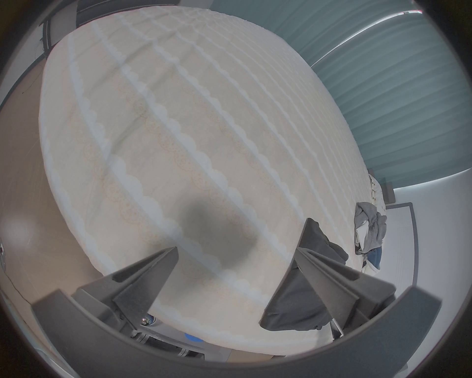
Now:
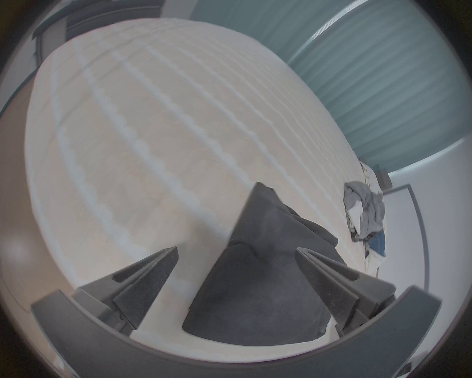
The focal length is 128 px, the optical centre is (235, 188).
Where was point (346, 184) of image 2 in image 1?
[358, 203]
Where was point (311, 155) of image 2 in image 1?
[338, 182]
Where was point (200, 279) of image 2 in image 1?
[274, 293]
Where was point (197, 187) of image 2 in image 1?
[277, 229]
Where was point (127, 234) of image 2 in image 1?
[233, 275]
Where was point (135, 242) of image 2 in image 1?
[239, 280]
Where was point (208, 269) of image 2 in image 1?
[279, 285]
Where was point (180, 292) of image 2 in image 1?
[262, 305]
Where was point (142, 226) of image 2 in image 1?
[243, 266]
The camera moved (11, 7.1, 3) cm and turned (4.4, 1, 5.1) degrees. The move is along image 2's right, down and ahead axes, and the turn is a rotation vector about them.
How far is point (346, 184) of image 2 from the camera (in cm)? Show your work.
Same point in image 1: (358, 203)
Lens distortion: too large to triangulate
Depth by eye ≈ 40.3 cm
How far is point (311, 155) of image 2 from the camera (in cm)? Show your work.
Same point in image 1: (338, 182)
Lens distortion: too large to triangulate
Depth by eye ≈ 31.9 cm
